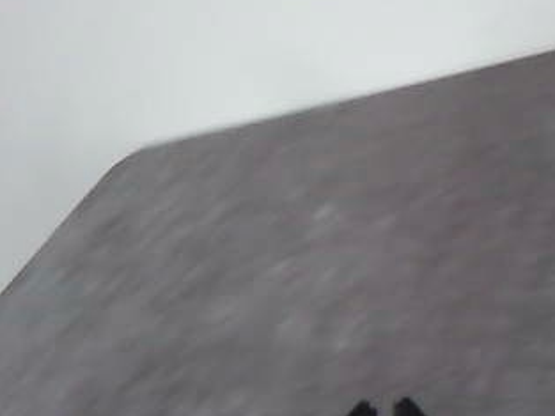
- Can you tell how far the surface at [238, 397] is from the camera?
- approx. 585mm
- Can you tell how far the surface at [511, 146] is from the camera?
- approx. 643mm
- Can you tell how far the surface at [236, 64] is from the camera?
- approx. 908mm
